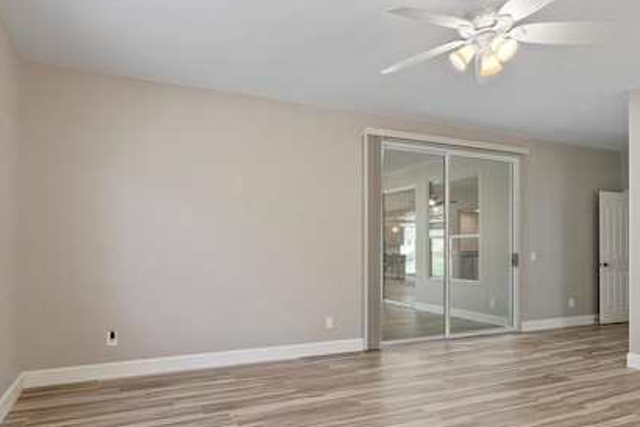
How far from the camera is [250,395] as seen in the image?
328 centimetres

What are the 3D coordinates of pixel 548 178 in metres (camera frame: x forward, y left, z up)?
(6.33, -3.30, 0.49)

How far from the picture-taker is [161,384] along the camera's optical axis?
3.49m

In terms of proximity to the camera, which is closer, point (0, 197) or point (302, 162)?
point (0, 197)

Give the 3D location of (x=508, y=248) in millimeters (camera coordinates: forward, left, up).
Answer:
(6046, -2627, -510)

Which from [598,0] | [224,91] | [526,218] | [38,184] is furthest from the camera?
[526,218]

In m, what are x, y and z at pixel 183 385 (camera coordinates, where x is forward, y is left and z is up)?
(3.46, 1.16, -1.46)

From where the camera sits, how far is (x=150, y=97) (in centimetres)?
396

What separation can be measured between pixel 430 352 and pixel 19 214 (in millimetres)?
4217

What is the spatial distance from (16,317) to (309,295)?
105 inches

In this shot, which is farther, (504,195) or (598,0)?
(504,195)

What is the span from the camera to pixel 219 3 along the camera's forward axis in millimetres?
2735

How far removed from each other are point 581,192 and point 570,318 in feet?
6.28

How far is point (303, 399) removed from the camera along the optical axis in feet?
10.5

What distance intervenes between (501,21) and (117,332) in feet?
12.3

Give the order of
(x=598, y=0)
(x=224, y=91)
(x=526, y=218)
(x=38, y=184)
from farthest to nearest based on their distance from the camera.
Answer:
1. (x=526, y=218)
2. (x=224, y=91)
3. (x=38, y=184)
4. (x=598, y=0)

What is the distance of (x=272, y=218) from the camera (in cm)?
444

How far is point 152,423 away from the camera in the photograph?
2.71m

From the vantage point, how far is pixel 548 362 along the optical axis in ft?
14.3

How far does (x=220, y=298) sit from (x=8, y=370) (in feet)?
5.81

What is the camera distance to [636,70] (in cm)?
390

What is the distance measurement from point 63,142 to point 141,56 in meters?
1.03
